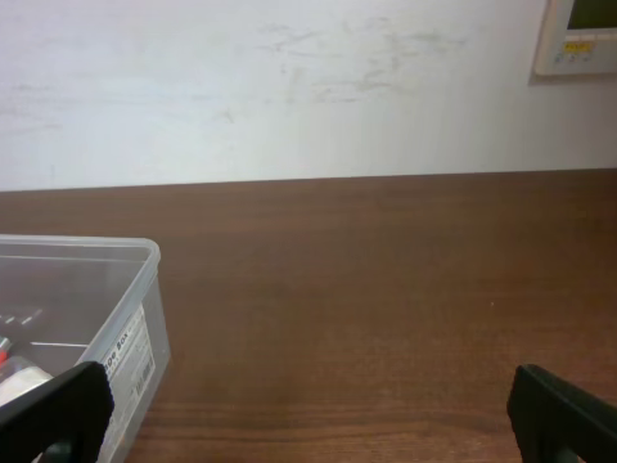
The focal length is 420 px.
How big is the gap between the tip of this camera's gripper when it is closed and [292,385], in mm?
222

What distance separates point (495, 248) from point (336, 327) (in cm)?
21.5

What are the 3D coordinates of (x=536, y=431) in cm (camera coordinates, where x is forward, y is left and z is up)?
(8.4, -4.6, -4.0)

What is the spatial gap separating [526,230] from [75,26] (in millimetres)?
604

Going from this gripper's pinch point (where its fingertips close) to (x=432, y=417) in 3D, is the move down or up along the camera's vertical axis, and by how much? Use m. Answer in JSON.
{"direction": "down", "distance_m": 0.089}

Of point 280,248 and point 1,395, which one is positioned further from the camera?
point 280,248

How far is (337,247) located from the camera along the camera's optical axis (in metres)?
0.463

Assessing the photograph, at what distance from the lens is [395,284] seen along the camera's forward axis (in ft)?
1.322

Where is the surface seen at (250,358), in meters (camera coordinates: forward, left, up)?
(0.327, 0.046, -0.099)

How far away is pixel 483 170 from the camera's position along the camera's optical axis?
63.5 centimetres

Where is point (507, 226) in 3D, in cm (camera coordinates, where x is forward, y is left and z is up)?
(49.4, -23.5, 0.5)

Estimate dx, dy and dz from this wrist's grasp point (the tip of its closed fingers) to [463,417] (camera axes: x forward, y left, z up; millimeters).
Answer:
(182, -104, -89)

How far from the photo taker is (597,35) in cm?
53.9

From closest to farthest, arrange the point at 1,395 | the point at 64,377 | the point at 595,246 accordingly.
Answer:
the point at 64,377, the point at 1,395, the point at 595,246

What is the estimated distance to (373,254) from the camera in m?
0.451

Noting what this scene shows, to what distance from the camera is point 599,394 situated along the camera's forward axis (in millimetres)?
289

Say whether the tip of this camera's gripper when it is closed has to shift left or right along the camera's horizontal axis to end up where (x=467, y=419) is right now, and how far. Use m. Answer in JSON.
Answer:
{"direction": "right", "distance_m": 0.106}

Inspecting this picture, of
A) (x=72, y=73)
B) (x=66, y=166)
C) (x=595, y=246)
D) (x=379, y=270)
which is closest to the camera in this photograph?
(x=379, y=270)

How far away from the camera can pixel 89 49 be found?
530 mm

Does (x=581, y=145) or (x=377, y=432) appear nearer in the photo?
(x=377, y=432)

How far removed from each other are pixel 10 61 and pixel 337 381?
571 mm

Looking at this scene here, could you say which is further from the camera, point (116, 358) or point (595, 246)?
point (595, 246)

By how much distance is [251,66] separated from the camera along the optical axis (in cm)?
54.9

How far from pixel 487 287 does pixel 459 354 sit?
0.098 m

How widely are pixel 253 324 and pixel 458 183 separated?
390 millimetres

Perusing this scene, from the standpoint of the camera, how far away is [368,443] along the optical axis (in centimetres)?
26.3

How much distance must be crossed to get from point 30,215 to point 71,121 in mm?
140
